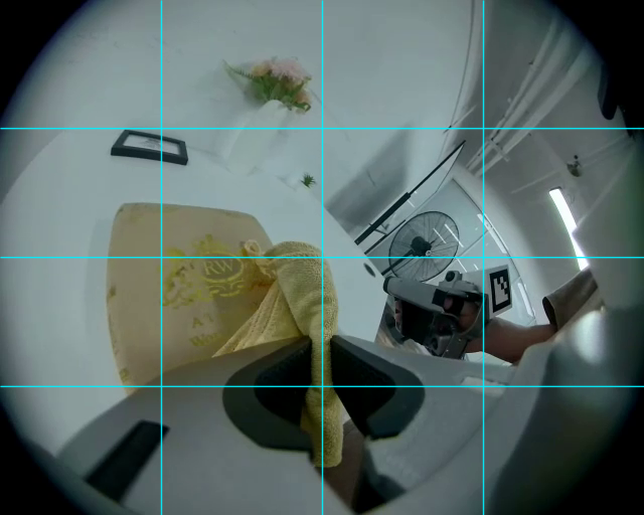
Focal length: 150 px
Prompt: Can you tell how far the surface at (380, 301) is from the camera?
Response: 0.441 metres

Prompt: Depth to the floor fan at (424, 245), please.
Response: 1.365 metres

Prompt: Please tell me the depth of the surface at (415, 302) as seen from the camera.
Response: 0.167 metres

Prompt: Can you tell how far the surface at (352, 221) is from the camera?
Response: 1.618 metres

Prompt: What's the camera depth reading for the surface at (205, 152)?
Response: 0.298 metres

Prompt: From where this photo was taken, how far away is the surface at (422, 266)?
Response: 1.437 metres

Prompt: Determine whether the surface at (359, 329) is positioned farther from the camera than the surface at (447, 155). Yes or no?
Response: no

